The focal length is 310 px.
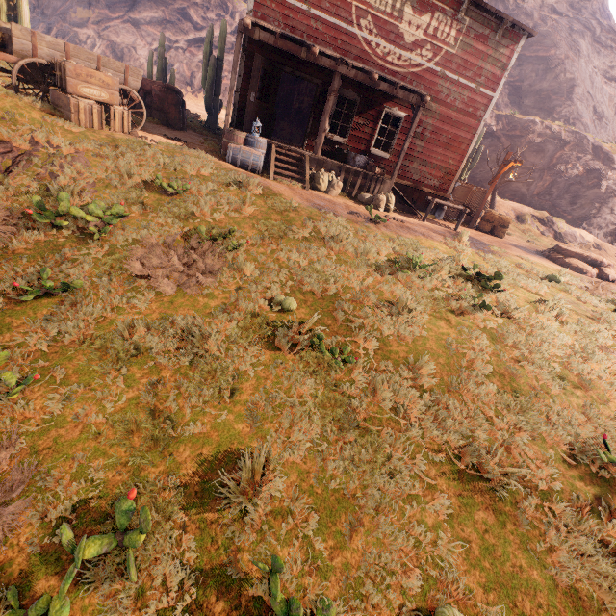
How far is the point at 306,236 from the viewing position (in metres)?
6.57

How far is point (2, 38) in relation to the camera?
7430mm

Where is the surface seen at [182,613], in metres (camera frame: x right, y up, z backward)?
(-0.87, -2.12, -2.14)

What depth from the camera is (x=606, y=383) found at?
5.04 m

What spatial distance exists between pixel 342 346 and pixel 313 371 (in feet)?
2.13

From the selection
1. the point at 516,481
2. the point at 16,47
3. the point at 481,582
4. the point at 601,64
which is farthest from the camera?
the point at 601,64

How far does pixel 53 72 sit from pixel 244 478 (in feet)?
33.3

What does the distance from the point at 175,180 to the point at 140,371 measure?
453cm

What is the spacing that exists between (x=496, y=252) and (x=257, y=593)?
11.3m

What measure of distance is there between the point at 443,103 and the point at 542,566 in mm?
14639

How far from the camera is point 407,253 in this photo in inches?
261

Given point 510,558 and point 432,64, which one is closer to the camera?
point 510,558

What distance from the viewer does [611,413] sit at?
472cm

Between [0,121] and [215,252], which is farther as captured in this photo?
[0,121]

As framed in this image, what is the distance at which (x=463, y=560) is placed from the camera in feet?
9.21

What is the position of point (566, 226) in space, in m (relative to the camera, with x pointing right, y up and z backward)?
(16.65, 5.24, -19.84)

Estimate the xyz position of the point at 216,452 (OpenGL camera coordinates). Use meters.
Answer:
(-0.90, -1.41, -3.00)

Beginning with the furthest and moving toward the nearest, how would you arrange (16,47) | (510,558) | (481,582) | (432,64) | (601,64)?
(601,64)
(432,64)
(16,47)
(510,558)
(481,582)

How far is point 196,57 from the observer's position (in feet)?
106

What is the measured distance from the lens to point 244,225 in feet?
20.8

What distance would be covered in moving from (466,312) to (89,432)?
5.87m

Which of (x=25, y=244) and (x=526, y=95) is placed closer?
(x=25, y=244)

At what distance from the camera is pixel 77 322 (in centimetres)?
374
